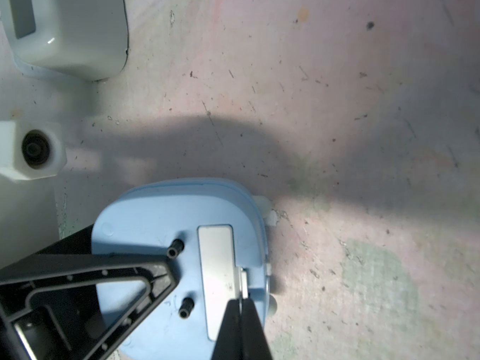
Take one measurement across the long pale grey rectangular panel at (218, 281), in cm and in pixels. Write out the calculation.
Real size ~ 1.9 cm
Edge pixels: (203, 283), (240, 280)
Size in the image = sqrt((240 - 203)**2 + (283 - 280)**2) = 37 px
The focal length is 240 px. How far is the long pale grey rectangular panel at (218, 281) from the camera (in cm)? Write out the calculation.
Distance from the camera = focal length * real size / size in the image = 240 * 1.9 / 37 = 12.3 cm
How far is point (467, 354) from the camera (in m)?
0.12
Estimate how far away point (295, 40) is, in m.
0.13
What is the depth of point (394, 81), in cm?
11.2
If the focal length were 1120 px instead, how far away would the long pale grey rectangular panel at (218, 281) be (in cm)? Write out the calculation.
Distance from the camera = focal length * real size / size in the image = 1120 * 1.9 / 37 = 57.5 cm
